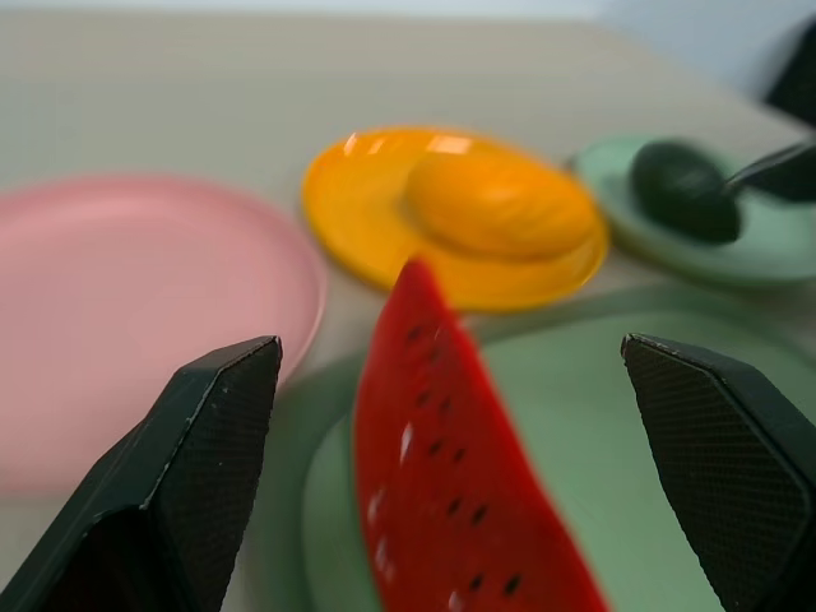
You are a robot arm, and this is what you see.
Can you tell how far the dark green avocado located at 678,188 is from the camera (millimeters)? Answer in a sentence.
Seen from the camera, the dark green avocado located at 678,188 lies at a depth of 338 mm.
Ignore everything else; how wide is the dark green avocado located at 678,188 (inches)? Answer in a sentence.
A gripper closing on the dark green avocado located at 678,188 needs an opening of about 2.1 in.
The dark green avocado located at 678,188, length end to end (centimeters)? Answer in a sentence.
End to end, the dark green avocado located at 678,188 spans about 8.0 cm.
